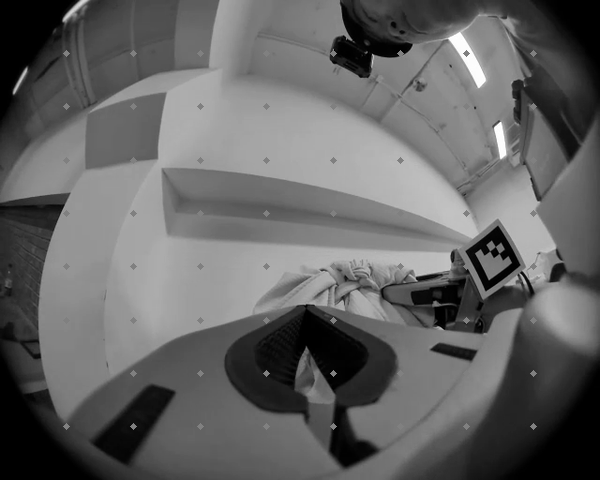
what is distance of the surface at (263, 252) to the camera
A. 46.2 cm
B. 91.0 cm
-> A
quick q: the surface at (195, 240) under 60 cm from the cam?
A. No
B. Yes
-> B
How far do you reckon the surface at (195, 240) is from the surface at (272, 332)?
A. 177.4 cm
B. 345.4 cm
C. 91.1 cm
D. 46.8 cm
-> D
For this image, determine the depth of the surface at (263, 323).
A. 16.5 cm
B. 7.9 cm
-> B
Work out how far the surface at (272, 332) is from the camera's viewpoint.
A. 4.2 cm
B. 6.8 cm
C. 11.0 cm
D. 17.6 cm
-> B
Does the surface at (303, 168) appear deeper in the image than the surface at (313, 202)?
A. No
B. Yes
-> A
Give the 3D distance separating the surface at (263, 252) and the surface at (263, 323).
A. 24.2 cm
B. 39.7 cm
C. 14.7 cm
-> B
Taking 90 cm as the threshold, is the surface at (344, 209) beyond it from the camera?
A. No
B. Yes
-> A
